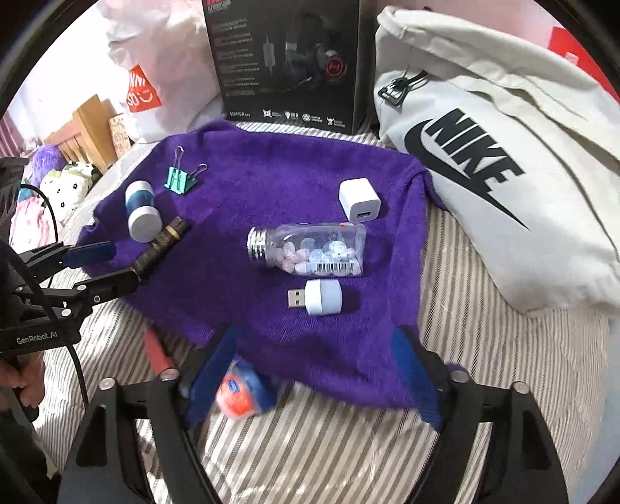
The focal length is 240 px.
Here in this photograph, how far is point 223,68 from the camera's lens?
0.775 ft

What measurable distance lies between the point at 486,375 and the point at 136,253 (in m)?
0.34

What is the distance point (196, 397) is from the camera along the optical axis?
6.4 cm

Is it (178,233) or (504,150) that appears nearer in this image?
(504,150)

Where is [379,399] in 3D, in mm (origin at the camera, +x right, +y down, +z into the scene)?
(33, 70, 105)

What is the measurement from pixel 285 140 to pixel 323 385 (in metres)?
0.23

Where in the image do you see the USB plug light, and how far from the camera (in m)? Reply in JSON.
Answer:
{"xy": [317, 296], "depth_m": 0.149}

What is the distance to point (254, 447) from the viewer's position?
12.0 centimetres

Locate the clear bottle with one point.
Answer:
[310, 252]

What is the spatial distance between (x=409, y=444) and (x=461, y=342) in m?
0.09

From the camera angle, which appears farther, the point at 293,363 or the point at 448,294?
the point at 448,294

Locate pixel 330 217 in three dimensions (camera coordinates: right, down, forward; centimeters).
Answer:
(1.3, -4.0, 20.6)

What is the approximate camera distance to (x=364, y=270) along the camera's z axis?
179mm

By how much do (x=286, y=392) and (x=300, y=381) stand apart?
0.04 meters

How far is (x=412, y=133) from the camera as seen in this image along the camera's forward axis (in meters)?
0.19

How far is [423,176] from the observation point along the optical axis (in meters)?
0.19

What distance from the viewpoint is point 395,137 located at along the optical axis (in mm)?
221

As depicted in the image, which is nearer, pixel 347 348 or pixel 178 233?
pixel 347 348

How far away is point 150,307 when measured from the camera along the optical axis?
15.8cm
